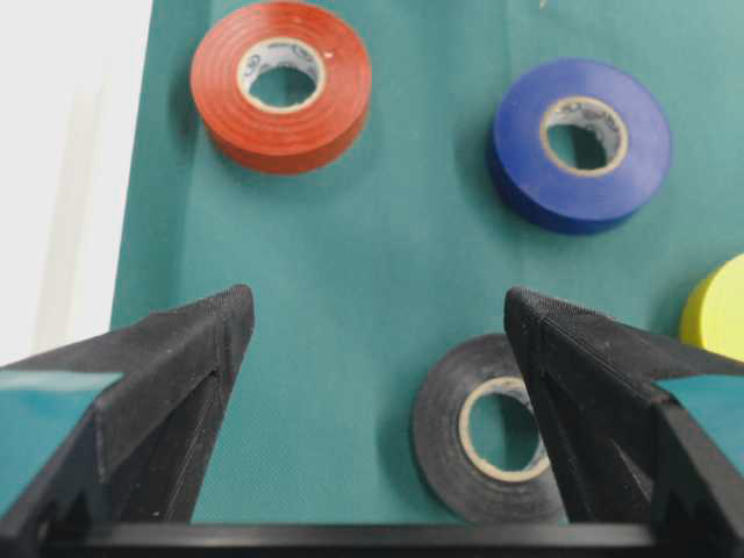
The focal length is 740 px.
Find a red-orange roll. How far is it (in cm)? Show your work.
Pixel: (298, 138)
Edges: (191, 87), (370, 87)
Span in the image = 370 - 191 = 179 px
True span ≈ 7.3 cm
Distance from the camera = focal length · true span / span in the image = 740 · 7.3 / 179 = 30.2 cm
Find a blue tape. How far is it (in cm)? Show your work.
Pixel: (564, 200)
Edges: (498, 108), (659, 188)
Span in the image = √((659 - 498)² + (188 - 108)²) = 180 px
True span ≈ 7.3 cm
Distance from the camera = focal length · true span / span in the image = 740 · 7.3 / 180 = 30.0 cm
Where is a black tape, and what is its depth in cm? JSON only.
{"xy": [481, 499], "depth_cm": 25.7}
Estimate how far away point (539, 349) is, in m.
0.14
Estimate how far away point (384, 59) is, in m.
0.33
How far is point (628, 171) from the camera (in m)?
0.30
